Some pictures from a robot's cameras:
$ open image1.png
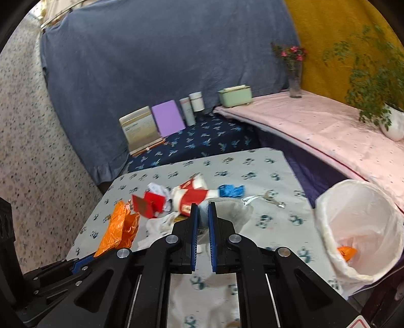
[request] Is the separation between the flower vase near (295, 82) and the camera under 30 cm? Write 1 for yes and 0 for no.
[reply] 0
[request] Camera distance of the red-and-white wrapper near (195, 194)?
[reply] about 32.8 cm
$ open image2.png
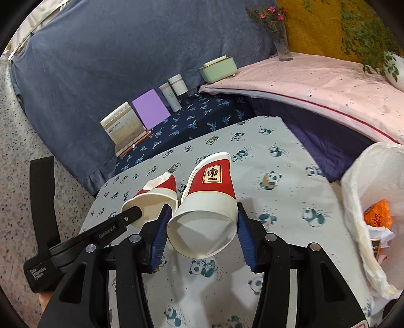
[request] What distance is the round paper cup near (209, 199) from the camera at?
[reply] about 10.0 cm
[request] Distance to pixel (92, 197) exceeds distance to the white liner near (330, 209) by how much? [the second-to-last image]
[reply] about 49.3 cm
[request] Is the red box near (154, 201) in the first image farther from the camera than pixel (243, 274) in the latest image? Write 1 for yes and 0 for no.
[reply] 1
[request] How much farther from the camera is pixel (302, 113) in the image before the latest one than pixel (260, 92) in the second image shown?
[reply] 20.2 cm
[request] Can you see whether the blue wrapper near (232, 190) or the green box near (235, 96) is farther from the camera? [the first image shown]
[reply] the green box
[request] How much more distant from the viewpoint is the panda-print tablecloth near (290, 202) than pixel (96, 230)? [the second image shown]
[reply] about 9.0 cm
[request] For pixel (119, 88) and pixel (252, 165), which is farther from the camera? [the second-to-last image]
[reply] pixel (119, 88)
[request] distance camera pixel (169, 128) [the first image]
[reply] about 97.9 cm
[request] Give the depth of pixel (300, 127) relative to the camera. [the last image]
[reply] about 53.7 cm
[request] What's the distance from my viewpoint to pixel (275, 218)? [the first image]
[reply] about 27.9 cm
